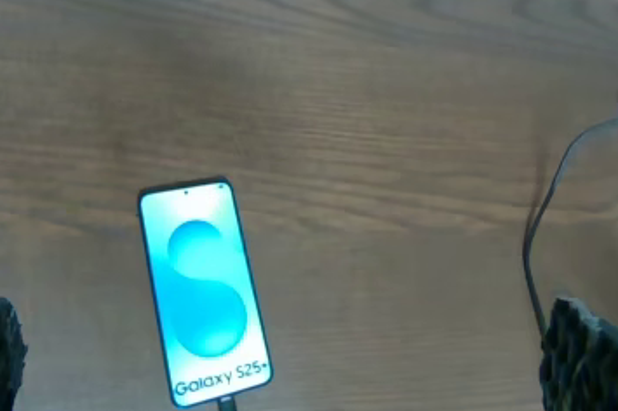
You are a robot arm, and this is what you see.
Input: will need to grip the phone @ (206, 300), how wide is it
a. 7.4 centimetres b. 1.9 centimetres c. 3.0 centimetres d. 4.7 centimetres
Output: a. 7.4 centimetres
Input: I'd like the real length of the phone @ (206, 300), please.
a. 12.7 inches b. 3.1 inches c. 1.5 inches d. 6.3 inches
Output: d. 6.3 inches
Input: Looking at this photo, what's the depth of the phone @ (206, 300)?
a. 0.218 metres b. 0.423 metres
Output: b. 0.423 metres
